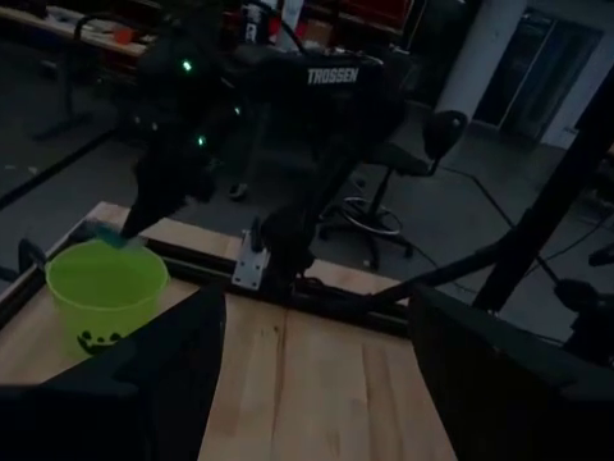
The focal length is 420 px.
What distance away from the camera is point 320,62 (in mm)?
538

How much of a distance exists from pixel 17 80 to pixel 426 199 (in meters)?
3.873

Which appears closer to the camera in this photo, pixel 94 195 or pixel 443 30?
pixel 94 195

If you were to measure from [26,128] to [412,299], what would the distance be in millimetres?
3570

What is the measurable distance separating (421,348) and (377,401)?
1.941ft

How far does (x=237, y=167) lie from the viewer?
3319mm

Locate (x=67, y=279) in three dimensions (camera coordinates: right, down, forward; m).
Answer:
(-0.321, 0.066, 0.533)

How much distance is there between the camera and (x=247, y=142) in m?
3.320

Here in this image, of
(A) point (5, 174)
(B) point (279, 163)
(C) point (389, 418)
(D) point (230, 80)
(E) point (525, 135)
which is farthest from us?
(E) point (525, 135)

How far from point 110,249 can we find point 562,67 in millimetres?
6265

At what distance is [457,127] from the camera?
287.1 centimetres

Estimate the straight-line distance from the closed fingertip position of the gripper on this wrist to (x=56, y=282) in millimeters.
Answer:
516

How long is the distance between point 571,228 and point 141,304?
467.5 centimetres

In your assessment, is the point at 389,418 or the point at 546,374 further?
the point at 389,418

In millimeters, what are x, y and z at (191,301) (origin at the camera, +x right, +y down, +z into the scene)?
(-26, 16, 91)

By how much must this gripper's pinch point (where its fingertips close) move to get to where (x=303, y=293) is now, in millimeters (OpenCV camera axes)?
(-11, 100, 680)

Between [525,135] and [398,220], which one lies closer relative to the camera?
[398,220]

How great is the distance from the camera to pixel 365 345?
73.9 cm

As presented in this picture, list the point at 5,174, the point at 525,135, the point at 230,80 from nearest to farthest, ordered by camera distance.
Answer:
the point at 230,80
the point at 5,174
the point at 525,135

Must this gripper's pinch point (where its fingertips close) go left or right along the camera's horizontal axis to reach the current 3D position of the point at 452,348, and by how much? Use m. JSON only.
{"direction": "right", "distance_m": 0.026}

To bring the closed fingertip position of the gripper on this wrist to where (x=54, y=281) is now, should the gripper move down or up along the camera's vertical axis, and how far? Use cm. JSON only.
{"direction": "down", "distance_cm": 4.4}

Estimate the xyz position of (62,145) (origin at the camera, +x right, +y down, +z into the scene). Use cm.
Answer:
(-176.6, -61.4, 287.8)

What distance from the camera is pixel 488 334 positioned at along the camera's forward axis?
78 mm

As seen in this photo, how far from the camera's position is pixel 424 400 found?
0.667 m

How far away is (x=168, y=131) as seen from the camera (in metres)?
0.435

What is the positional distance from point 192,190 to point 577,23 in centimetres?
627.4

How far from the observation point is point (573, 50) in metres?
5.264
